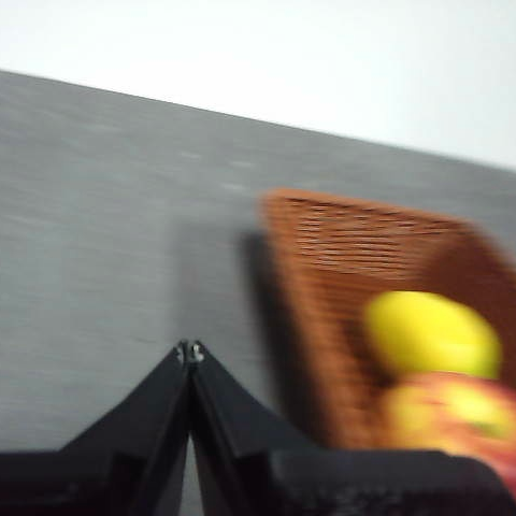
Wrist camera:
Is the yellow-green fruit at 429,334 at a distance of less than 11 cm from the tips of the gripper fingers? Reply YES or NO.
NO
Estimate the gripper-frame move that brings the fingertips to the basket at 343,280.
12.5 cm right, 8.5 cm down and 26.3 cm forward
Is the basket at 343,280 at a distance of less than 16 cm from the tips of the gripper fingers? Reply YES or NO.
NO
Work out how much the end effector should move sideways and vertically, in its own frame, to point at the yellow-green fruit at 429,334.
13.3 cm right and 6.5 cm down
